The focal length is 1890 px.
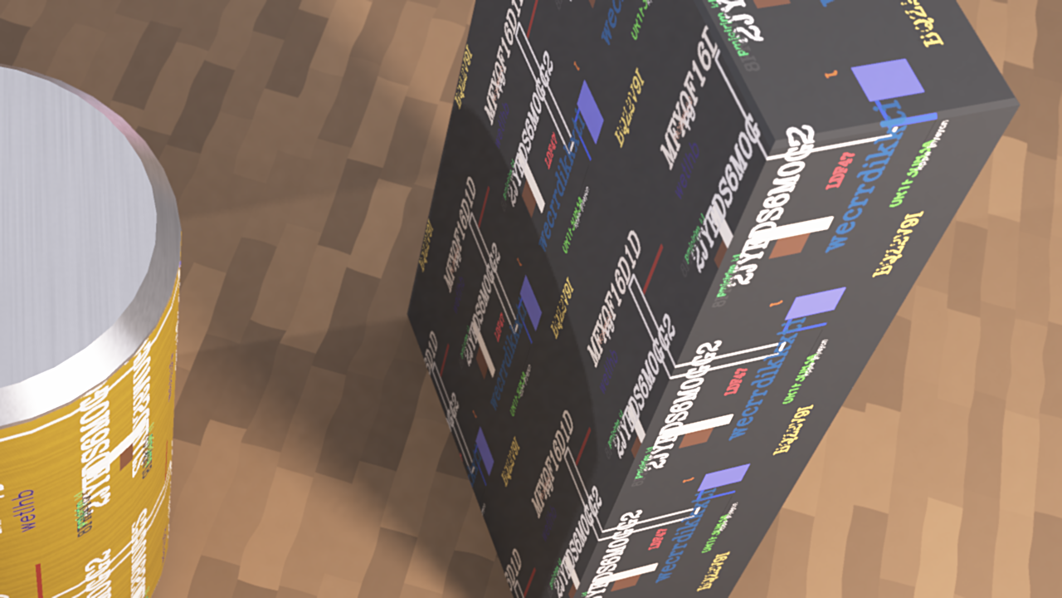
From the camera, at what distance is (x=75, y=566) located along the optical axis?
0.332 m

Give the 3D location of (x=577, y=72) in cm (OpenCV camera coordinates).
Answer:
(0.8, -3.7, 31.1)

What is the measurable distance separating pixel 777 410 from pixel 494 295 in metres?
0.073

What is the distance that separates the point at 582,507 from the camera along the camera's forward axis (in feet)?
1.144

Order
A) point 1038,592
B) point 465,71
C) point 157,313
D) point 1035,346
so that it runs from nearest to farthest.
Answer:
point 157,313
point 465,71
point 1038,592
point 1035,346

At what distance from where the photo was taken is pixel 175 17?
18.73 inches

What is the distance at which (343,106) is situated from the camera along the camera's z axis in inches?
18.46

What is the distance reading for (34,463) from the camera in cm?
29.6

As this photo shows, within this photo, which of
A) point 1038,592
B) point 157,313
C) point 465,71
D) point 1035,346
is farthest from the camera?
point 1035,346

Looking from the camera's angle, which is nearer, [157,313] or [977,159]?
[977,159]

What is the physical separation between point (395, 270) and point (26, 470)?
0.158m

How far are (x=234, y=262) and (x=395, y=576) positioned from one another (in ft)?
0.286

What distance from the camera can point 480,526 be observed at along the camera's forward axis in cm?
40.9

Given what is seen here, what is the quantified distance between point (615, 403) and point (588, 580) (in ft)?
0.164

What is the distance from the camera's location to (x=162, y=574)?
389 millimetres

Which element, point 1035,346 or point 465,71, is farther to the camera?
point 1035,346

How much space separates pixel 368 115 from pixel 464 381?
0.309 feet

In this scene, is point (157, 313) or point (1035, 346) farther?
point (1035, 346)

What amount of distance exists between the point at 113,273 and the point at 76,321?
0.034 feet

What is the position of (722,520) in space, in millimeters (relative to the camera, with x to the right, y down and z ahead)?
(36, 42, 357)

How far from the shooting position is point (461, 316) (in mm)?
397

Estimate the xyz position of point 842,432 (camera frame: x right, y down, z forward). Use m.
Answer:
(0.073, 0.031, 0.440)

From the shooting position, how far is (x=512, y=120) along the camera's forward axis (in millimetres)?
345
